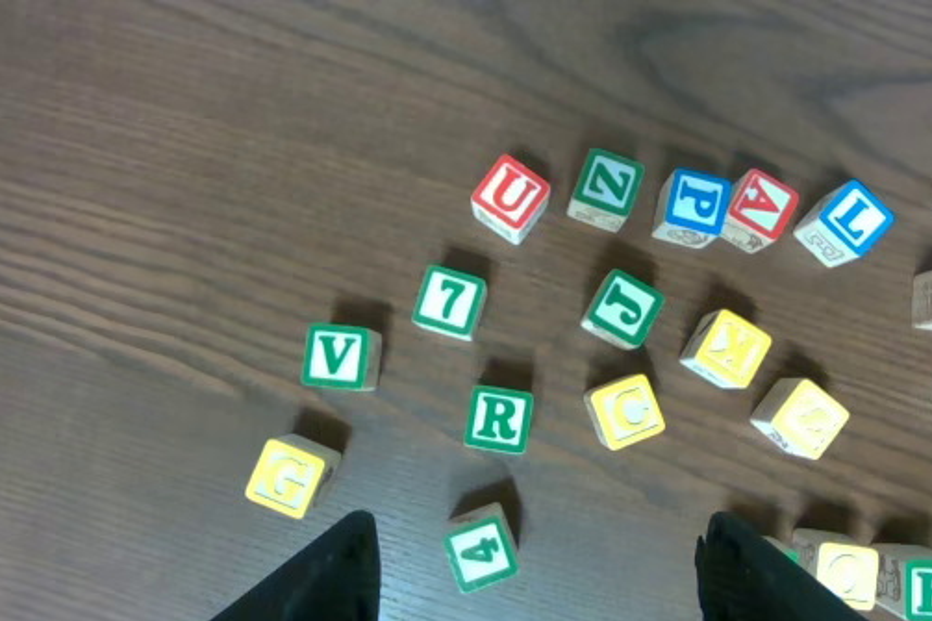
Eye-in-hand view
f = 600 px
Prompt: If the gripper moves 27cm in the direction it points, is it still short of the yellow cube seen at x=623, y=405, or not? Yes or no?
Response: no

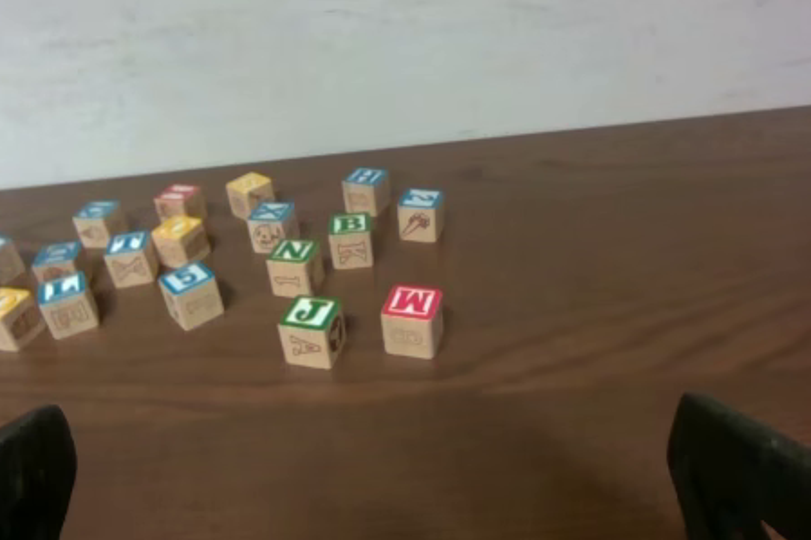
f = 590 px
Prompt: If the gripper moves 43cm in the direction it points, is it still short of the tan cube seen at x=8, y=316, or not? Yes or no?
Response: no

